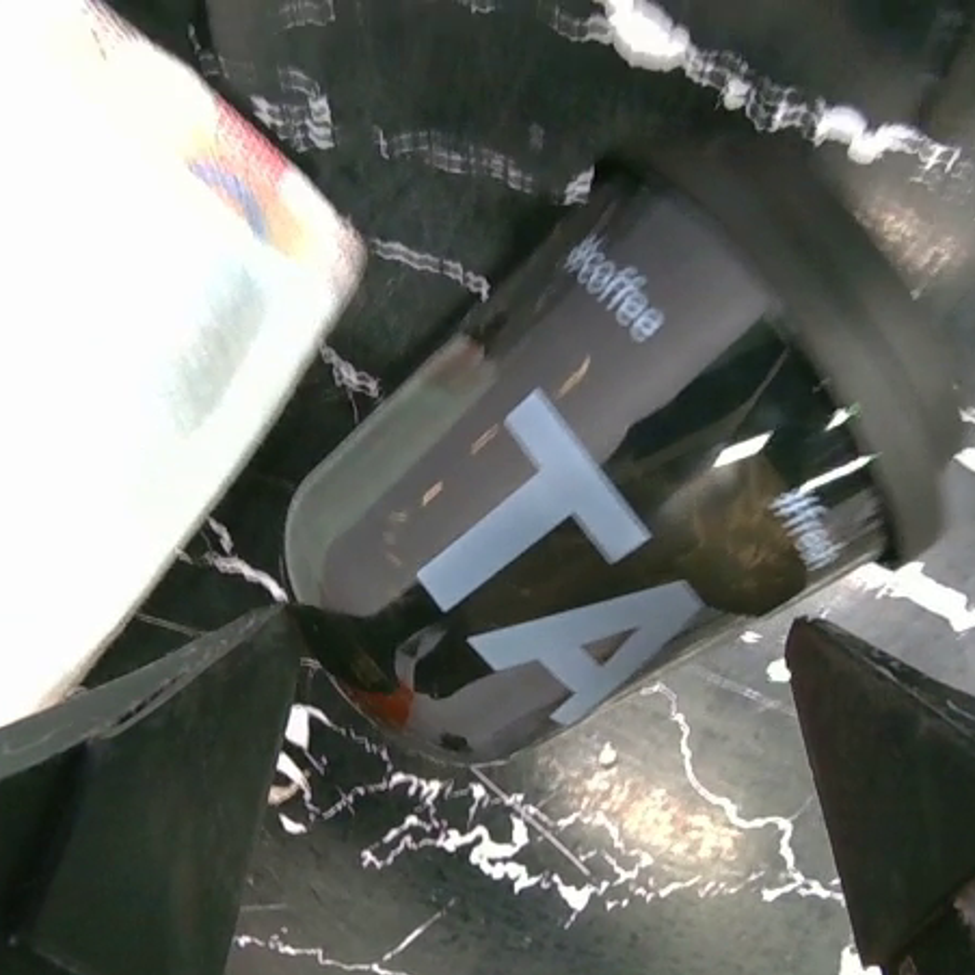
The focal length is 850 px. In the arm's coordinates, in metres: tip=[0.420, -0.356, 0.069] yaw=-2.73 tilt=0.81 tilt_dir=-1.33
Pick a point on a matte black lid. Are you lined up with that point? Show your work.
Matte black lid: pixel (870, 340)
Going straight down, the gripper lands at: (547, 636)
Offset right in the image ≈ 0.037 m
Offset up in the image ≈ 0.047 m
Image right, in the arm's axes = (cos(yaw), sin(yaw)) = (cos(-2.73), sin(-2.73)) = (-0.916, -0.400)
Image up, in the arm's axes = (-sin(yaw), cos(yaw)) = (0.400, -0.916)
Move = offset right × image right + offset up × image up = 0.037 × (-0.916, -0.400) + 0.047 × (0.400, -0.916) = (-0.015, -0.058) m
Target = tip + move = (0.420, -0.356) + (-0.015, -0.058) = (0.405, -0.414) m
Distance to move = √((-0.015)² + (-0.058)²) = 0.060 m
Lined up (within 0.02 m)? 0.060 ≥ 0.02, so no
